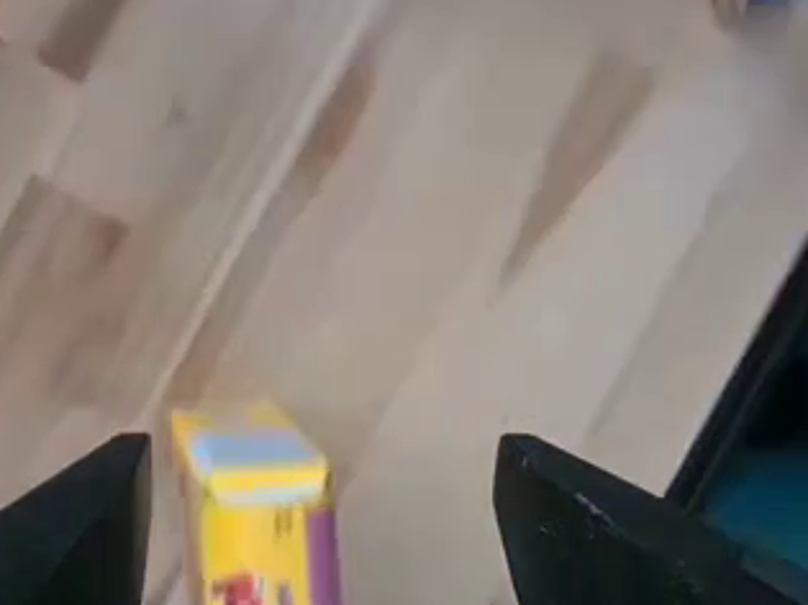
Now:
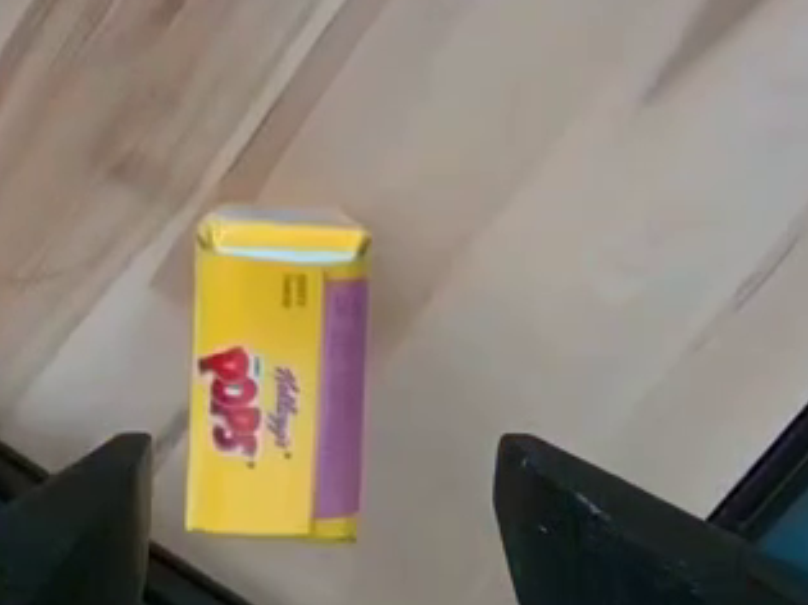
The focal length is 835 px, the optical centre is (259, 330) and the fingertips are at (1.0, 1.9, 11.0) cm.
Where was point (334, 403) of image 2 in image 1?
[321, 601]
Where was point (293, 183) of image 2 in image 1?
[230, 384]
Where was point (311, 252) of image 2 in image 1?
[290, 487]
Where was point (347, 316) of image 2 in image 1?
[323, 531]
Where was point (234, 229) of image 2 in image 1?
[224, 473]
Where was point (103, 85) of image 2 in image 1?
[56, 321]
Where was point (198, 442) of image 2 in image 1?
out of view
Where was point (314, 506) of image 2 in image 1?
out of view
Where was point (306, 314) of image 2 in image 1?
[293, 537]
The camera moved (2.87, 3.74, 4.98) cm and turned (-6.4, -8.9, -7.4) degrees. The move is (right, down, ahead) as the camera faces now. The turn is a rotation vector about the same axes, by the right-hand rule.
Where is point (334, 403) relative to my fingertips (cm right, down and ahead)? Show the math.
Match in image 1: (321, 601)
Lens distortion: small
Corrected for the turn = (321, 601) rotated by (6.4, 8.9, 7.4) degrees = (420, 520)
Disparity in y = 520 − 403 = 117 px
Pixels from centre = 520 − 330 = 190 px
Depth = (focal length × move down − pixels from centre × move ahead) ÷ disparity = (835 × 3.74 − 190 × 4.98) ÷ 117 = (3122.9 − 946.2) ÷ 117 = 2176.7 ÷ 117 = 18.6 cm
Right of the camera = (x − centre x) × depth ÷ focal length = (334 − 259) × 18.6 ÷ 835 = 1.7 cm
Down from the camera = (y − centre y) × depth ÷ focal length = (403 − 330) × 18.6 ÷ 835 = 1.6 cm
Offset = (right, down, depth) − fingertips = (1.7, 1.6, 18.6) − (1.0, 1.9, 11.0) = (0.7, -0.3, 7.6) cm
Would the fingertips close on that exact spot? no
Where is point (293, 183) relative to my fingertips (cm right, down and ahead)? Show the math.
Match in image 1: (230, 384)
Lens distortion: small
Corrected for the turn = (230, 384) rotated by (6.4, 8.9, 7.4) degrees = (359, 295)
Disparity in y = 295 − 183 = 112 px
Pixels from centre = 295 − 330 = -35 px
Depth = (focal length × move down − pixels from centre × move ahead) ÷ disparity = (835 × 3.74 − (-35) × 4.98) ÷ 112 = (3122.9 − (-174.3)) ÷ 112 = 3297.2 ÷ 112 = 29.4 cm
Right of the camera = (x − centre x) × depth ÷ focal length = (293 − 259) × 29.4 ÷ 835 = 1.2 cm
Down from the camera = (y − centre y) × depth ÷ focal length = (183 − 330) × 29.4 ÷ 835 = -5.2 cm
Offset = (right, down, depth) − fingertips = (1.2, -5.2, 29.4) − (1.0, 1.9, 11.0) = (0.2, -7.1, 18.4) cm
Would the fingertips close on that exact spot? no
